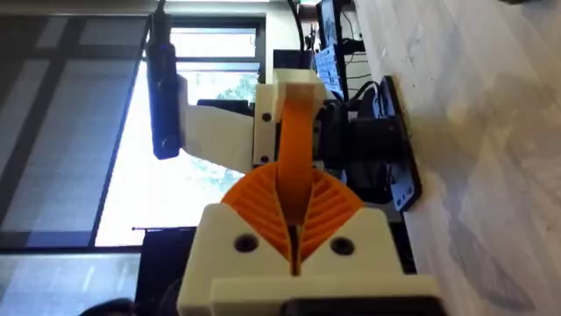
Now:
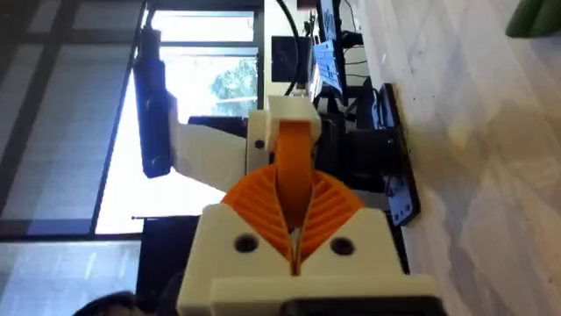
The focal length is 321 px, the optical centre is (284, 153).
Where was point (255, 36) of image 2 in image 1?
[257, 51]
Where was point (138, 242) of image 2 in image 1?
[138, 255]
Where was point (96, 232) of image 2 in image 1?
[96, 244]
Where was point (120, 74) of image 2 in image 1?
[125, 87]
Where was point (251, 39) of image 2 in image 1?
[252, 54]
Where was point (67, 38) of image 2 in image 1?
[73, 53]
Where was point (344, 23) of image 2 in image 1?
[345, 31]
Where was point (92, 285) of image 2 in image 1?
[90, 298]
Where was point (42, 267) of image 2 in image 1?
[39, 280]
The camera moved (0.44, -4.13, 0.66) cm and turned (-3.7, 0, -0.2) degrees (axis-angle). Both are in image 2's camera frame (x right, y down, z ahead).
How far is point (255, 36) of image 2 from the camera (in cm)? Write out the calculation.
Match in image 1: (257, 51)
Lens distortion: small
Corrected for the turn = (257, 51) rotated by (3.7, 0, 0.2) degrees = (257, 28)
Disparity in y = 28 - 36 = -8 px, too small to triangulate
Estimated depth ~ 163.2 cm
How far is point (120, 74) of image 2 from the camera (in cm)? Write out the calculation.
Match in image 1: (125, 87)
Lens distortion: small
Corrected for the turn = (125, 87) rotated by (3.7, 0, 0.2) degrees = (123, 65)
Disparity in y = 65 - 74 = -9 px, too small to triangulate
Estimated depth ~ 154.1 cm
